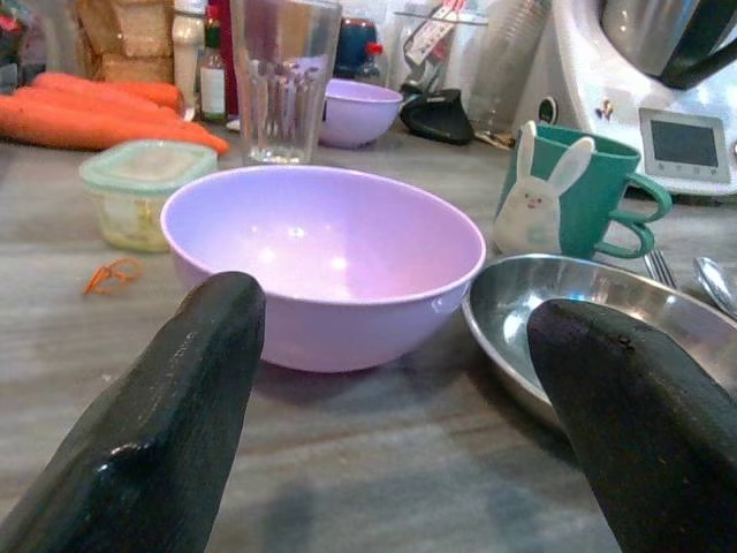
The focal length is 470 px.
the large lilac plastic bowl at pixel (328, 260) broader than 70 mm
Yes.
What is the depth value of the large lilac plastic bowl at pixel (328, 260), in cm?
26.2 cm.
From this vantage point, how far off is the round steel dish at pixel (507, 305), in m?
0.254 m.
